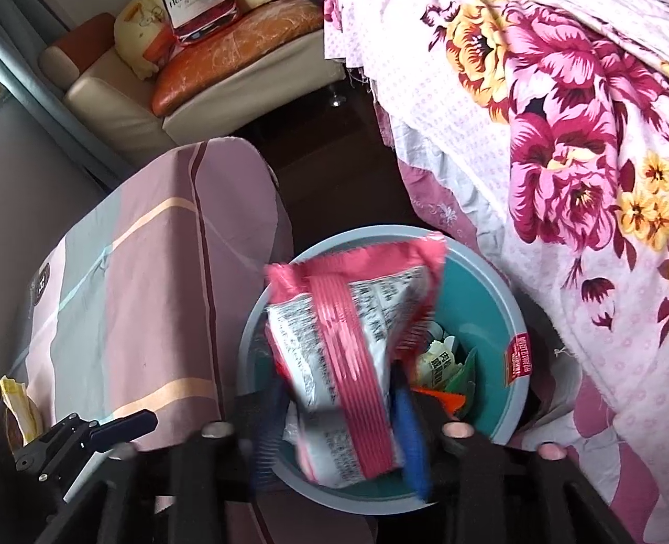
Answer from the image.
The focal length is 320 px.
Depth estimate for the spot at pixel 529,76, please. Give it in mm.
158 millimetres
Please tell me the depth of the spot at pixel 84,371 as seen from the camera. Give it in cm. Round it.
26 centimetres
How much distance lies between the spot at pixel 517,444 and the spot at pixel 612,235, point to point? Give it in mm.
262 millimetres
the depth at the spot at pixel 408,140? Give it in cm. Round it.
42 centimetres
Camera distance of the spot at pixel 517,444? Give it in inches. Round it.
11 inches
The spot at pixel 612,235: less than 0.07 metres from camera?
no
